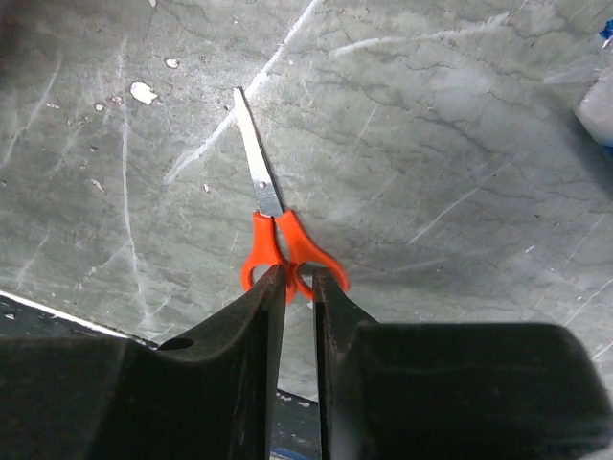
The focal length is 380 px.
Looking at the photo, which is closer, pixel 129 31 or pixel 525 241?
pixel 129 31

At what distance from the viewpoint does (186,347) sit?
0.233ft

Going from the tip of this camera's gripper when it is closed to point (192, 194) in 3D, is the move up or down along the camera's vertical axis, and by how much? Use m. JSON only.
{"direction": "up", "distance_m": 0.029}

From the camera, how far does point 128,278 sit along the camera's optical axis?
175 mm

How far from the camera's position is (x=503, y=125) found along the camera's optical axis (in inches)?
4.40

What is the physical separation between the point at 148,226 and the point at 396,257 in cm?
10.1

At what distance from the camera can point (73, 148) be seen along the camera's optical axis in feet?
0.457

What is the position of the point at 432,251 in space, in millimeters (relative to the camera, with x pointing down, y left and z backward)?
(9, -45, -141)

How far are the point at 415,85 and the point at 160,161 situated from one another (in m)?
0.091

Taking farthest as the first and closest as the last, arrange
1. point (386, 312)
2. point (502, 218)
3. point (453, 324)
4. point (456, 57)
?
point (386, 312) > point (502, 218) > point (456, 57) > point (453, 324)

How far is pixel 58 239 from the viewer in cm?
16.8

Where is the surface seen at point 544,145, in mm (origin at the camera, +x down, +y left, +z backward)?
(-25, -70, -113)

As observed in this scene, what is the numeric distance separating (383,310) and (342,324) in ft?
0.263

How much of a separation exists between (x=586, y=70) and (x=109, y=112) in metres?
0.145

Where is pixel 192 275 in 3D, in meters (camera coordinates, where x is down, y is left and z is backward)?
(0.021, 0.054, -0.168)

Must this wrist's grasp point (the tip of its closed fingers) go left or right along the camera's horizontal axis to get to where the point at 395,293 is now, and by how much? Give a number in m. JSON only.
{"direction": "right", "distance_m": 0.037}

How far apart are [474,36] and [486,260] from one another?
0.078 metres

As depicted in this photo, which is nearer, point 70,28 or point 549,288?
point 70,28

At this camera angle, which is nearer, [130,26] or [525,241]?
[130,26]

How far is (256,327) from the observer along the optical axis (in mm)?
90

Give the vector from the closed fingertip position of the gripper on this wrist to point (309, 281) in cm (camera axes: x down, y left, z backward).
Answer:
(0.6, -0.1, -1.0)

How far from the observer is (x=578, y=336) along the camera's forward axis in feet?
0.505

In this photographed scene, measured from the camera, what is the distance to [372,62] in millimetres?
108

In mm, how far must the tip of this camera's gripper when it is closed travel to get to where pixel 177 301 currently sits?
71

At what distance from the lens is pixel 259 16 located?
0.345ft

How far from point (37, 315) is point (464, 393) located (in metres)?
0.239

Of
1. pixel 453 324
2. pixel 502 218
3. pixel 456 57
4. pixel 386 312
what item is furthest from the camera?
pixel 386 312
